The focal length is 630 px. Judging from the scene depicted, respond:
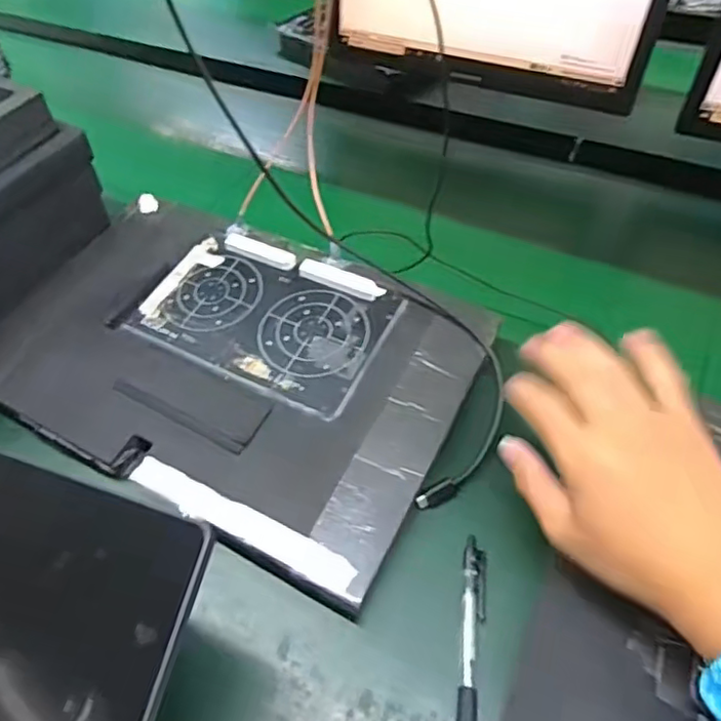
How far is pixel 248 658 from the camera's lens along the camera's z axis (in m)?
0.397

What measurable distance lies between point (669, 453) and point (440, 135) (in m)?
0.577

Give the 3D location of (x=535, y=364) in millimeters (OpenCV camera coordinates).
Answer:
(107, 1, 403)

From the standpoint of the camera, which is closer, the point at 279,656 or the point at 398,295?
the point at 279,656

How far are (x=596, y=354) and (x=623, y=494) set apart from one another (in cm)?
8.4

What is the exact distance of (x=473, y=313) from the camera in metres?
0.530

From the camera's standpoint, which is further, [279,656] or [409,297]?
[409,297]

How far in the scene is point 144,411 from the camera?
47.5 cm

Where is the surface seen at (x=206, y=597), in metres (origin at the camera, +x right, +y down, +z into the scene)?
(-0.101, 0.152, 0.414)

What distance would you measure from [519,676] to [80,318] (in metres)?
0.424

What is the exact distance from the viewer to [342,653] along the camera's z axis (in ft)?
1.338

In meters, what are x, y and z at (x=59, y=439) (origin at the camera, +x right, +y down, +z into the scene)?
(-0.230, 0.060, 0.465)

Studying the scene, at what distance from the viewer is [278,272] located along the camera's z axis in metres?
0.556

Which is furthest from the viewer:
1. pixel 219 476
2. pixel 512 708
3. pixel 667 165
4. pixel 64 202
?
pixel 667 165

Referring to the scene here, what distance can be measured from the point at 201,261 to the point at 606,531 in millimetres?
394

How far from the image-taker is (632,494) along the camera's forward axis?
356mm

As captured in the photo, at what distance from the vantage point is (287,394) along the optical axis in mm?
481

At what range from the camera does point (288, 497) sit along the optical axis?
43.8cm

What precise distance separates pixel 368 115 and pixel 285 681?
0.680 metres

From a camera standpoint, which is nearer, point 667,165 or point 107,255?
point 107,255

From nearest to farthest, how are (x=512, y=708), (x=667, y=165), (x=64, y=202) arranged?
1. (x=512, y=708)
2. (x=64, y=202)
3. (x=667, y=165)

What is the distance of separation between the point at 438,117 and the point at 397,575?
23.47 inches

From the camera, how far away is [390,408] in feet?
1.563
